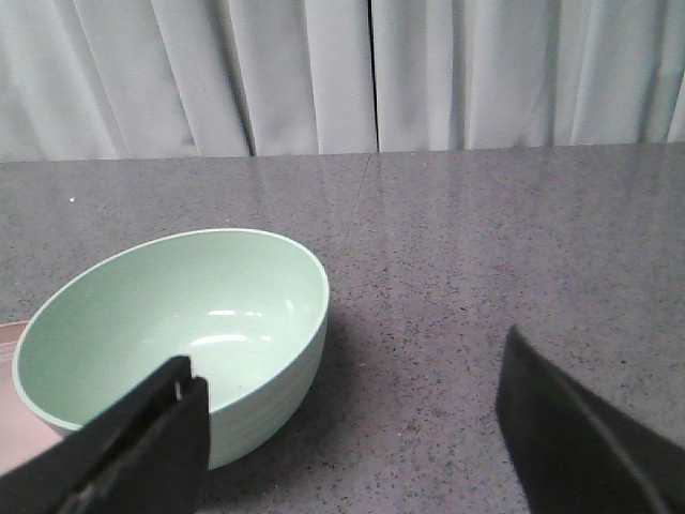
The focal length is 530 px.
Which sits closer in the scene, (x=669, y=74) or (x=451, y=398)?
(x=451, y=398)

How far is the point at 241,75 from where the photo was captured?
0.759 m

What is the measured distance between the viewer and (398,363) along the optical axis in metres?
0.419

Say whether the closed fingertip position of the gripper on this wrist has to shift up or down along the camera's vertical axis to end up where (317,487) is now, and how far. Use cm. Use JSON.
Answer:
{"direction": "down", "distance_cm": 12.2}

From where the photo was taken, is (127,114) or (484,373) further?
(127,114)

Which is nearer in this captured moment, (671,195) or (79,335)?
(79,335)

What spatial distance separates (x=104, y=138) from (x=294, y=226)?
42.1 cm

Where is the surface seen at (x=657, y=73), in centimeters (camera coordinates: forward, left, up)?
(67.0, -40.1, 21.6)

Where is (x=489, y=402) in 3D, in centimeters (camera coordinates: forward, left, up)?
(37.9, -10.7, -11.2)

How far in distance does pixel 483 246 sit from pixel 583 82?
300mm

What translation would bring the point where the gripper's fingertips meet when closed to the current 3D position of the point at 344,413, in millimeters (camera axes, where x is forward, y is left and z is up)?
(267, -1, -91)

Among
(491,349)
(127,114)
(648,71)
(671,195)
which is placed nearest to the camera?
(491,349)

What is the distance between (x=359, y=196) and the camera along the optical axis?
2.200 ft

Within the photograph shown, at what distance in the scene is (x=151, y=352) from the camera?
0.417 m

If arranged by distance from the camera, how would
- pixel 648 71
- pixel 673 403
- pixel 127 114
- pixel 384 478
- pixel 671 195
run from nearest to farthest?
pixel 384 478, pixel 673 403, pixel 671 195, pixel 648 71, pixel 127 114

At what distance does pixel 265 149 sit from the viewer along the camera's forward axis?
81.3 cm

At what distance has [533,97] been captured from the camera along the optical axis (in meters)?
0.707

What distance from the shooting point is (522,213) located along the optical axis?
1.955ft

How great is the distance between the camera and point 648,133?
71.4cm

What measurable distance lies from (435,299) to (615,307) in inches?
5.90

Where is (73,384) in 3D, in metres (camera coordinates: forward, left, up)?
(0.354, 0.177, -0.093)

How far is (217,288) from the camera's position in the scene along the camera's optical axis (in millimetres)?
441

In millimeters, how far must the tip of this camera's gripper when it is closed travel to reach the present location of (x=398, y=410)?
281

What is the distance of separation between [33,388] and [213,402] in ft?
0.410

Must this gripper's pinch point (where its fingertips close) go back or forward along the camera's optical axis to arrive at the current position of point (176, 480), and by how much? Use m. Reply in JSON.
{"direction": "back", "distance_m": 0.018}

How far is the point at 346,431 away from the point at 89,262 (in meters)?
0.382

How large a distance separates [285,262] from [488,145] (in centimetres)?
45.5
